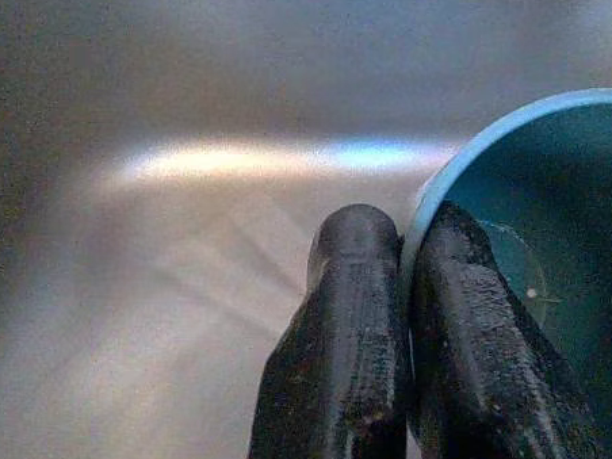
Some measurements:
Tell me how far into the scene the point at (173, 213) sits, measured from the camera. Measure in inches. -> 12.8 inches
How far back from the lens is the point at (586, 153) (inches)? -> 3.5 inches
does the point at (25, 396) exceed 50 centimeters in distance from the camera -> no
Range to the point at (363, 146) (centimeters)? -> 34.1 centimeters
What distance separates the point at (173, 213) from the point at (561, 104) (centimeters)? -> 27.4 centimeters
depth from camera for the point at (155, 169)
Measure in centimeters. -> 32.2 centimeters
